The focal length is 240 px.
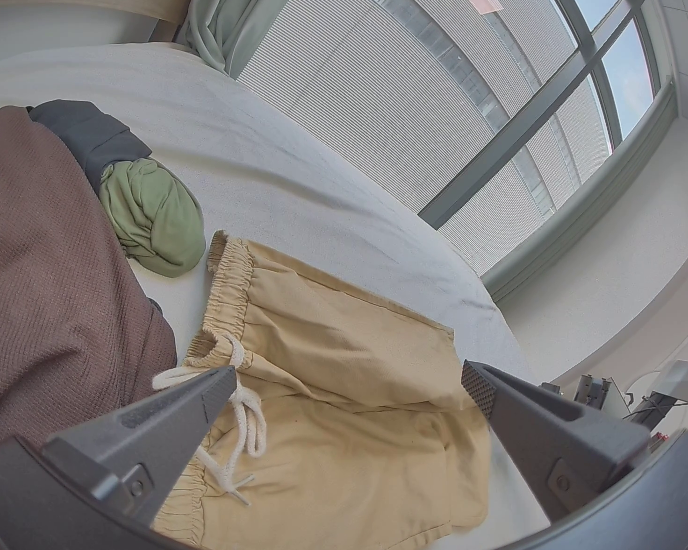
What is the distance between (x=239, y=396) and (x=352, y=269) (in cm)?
29.7

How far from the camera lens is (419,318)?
1.467 ft

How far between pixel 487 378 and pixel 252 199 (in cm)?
36.0

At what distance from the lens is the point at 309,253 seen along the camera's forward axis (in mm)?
359

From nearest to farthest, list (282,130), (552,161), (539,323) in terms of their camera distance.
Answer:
1. (282,130)
2. (552,161)
3. (539,323)

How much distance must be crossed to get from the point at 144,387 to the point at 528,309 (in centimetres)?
224.5

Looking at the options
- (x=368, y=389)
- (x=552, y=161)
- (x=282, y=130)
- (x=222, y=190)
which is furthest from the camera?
(x=552, y=161)

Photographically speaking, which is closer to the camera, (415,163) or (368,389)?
(368,389)

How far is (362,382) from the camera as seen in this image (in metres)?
0.187

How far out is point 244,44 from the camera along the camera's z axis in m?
0.646

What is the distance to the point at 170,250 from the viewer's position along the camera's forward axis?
0.186 metres

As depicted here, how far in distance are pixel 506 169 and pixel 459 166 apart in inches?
11.53

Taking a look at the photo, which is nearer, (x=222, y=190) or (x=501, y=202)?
(x=222, y=190)

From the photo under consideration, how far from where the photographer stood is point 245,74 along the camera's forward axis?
0.827 metres

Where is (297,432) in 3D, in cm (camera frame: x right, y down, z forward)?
(-3.7, 12.9, 17.9)

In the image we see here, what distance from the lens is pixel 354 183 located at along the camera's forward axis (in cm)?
80.7

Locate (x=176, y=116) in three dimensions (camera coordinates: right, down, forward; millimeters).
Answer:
(-304, -276, 324)

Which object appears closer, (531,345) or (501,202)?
(501,202)

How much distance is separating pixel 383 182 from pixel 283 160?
2.956 ft

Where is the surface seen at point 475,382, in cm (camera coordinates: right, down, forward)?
(5.1, 4.4, 8.6)

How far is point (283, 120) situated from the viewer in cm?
77.9

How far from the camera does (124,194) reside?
0.525ft

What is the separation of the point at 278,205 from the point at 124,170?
0.241m
